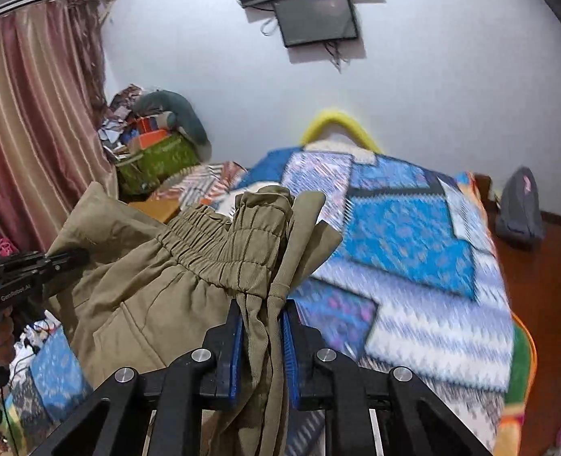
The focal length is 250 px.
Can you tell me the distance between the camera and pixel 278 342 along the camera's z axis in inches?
3.66

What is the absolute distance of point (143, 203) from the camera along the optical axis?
3.008 feet

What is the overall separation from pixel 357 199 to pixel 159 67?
1751 millimetres

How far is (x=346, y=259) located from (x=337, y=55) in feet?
4.043

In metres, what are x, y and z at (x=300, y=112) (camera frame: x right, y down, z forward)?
(0.129, -0.681, 1.360)

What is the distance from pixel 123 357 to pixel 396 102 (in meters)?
1.459

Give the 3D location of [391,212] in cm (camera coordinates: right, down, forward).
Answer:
(22.1, -3.4, 46.0)

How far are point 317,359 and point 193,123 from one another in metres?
1.748

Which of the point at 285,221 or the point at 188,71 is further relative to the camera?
the point at 188,71

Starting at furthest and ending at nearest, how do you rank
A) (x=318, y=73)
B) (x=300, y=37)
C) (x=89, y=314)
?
(x=318, y=73)
(x=300, y=37)
(x=89, y=314)

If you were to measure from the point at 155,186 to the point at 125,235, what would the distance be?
146.4 centimetres

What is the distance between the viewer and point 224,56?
125.4 centimetres

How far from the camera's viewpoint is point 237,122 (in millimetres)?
1532

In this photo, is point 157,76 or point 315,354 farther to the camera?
point 157,76

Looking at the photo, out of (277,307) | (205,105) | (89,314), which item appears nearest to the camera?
(277,307)

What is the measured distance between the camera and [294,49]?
3.690ft

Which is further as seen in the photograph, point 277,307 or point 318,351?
point 277,307

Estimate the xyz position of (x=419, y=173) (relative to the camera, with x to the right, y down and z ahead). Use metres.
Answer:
(0.354, -0.142, 0.554)

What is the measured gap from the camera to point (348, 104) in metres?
1.233

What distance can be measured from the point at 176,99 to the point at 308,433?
5.849 ft

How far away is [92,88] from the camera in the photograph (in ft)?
4.441

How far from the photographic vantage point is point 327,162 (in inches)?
25.25

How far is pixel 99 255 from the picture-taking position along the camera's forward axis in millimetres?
214
